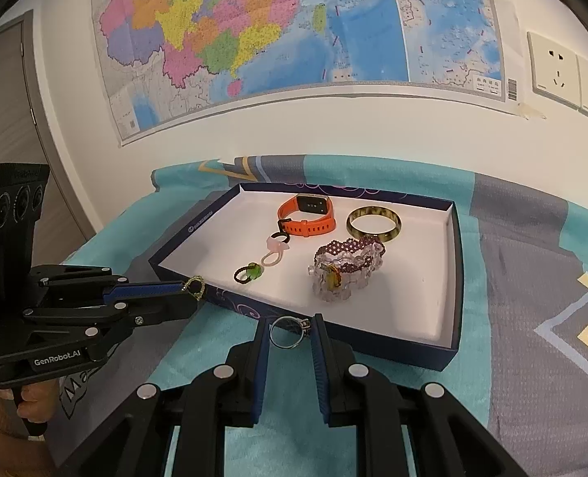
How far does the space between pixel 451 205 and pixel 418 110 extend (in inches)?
5.37

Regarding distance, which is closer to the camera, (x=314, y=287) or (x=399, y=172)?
(x=314, y=287)

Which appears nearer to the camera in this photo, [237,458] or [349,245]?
[237,458]

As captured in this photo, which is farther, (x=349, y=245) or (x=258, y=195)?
(x=258, y=195)

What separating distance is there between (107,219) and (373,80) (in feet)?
4.282

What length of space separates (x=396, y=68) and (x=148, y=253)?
0.419 meters

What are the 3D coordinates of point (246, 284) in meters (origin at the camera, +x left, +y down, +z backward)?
(0.045, 0.044, -0.233)

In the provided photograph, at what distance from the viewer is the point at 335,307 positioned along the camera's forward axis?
0.641 ft

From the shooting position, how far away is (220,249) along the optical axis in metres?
0.285

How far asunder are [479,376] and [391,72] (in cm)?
33.9

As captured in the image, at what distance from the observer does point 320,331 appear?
10.1 cm

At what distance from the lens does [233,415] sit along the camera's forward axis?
61 mm

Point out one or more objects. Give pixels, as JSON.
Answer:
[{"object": "thin silver ring", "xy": [284, 332]}]

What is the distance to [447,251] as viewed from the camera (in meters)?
0.221

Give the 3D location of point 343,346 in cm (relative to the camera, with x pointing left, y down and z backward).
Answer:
(-2.0, 4.3, -9.3)

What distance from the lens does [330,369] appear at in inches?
3.04

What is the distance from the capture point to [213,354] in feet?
0.579

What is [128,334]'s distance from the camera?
107mm
